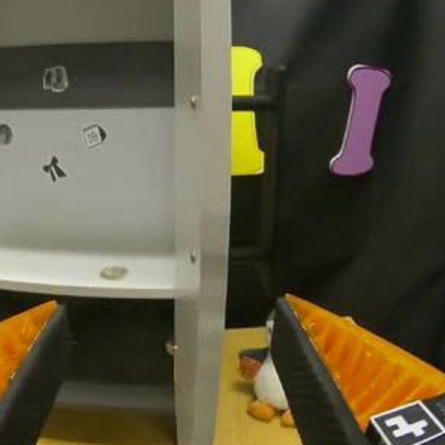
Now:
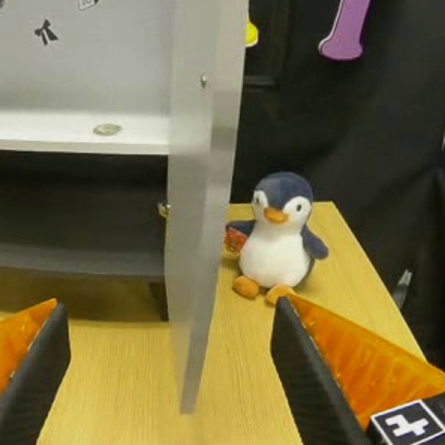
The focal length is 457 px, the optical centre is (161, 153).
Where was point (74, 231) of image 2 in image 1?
[85, 365]
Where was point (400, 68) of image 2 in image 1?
[412, 174]
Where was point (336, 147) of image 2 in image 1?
[352, 262]
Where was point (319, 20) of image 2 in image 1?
[328, 140]
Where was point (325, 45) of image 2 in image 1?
[336, 163]
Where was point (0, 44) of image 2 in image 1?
[9, 182]
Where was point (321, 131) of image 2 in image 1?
[335, 249]
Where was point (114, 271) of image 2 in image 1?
[128, 404]
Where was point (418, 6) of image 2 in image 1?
[427, 108]
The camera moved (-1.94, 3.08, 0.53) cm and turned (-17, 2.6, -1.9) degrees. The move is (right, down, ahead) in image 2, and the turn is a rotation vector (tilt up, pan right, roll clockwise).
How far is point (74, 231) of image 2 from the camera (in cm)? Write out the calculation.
Match in image 1: (85, 365)
Lens distortion: too large to triangulate
Estimated depth ≈ 65.8 cm
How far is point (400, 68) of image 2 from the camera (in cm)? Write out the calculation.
Match in image 1: (412, 174)
Lens distortion: too large to triangulate
Estimated depth ≈ 104.7 cm
